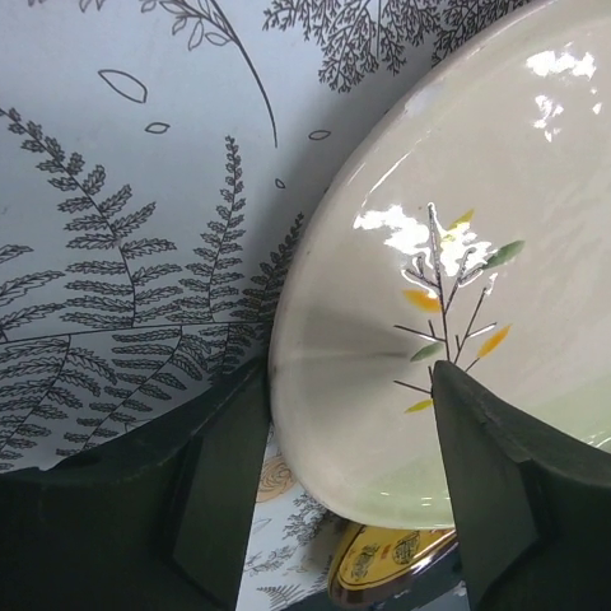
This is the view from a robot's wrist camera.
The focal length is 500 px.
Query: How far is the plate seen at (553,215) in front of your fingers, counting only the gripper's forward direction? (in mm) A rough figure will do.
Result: 41 mm
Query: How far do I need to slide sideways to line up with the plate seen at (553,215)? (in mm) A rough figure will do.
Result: right: 63 mm
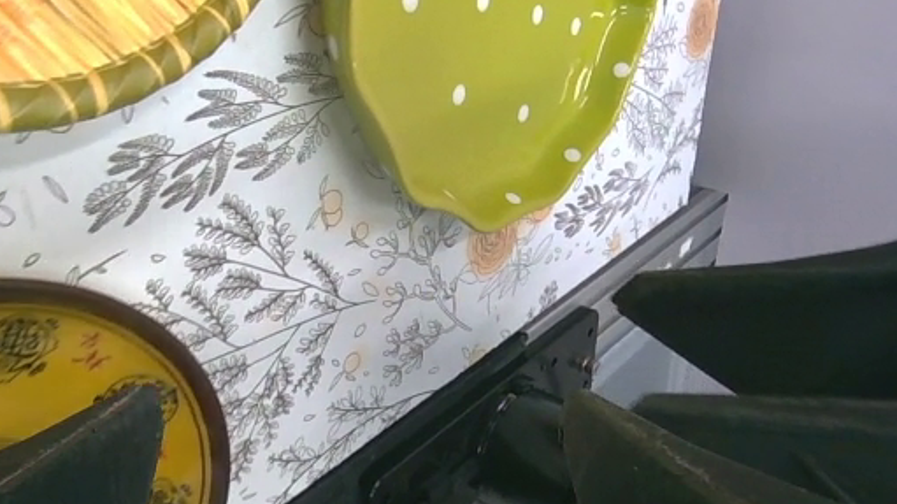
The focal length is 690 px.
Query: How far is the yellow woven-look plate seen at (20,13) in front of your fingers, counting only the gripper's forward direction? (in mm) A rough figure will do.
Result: 57 mm
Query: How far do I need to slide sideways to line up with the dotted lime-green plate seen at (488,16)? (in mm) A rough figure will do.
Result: right: 46 mm
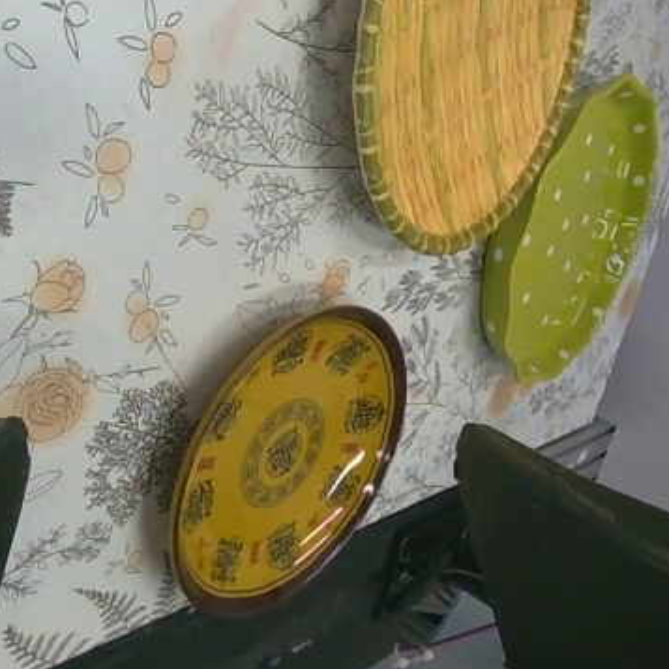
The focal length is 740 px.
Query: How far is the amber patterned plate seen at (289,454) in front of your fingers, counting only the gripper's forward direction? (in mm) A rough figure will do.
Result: 100 mm
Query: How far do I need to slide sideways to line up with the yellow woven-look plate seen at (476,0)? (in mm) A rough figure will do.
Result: right: 99 mm
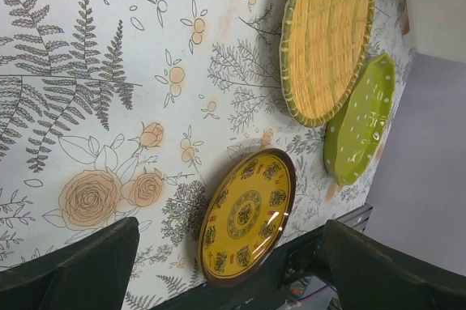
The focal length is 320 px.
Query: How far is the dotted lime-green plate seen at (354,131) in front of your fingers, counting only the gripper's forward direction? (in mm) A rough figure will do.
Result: 292 mm
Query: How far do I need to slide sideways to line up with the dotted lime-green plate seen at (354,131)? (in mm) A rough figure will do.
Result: right: 183 mm
